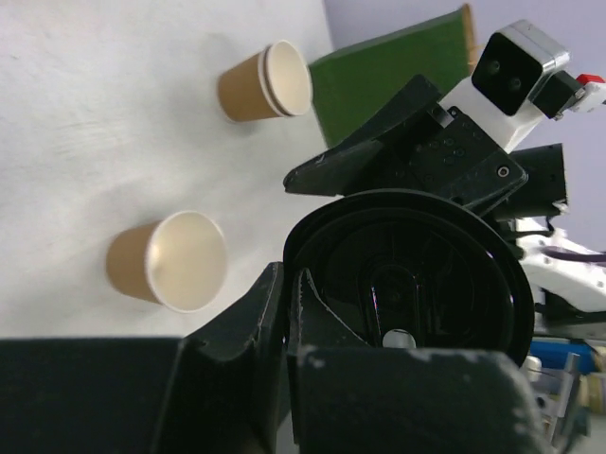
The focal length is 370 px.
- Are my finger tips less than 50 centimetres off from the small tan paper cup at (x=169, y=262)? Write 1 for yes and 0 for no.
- 1
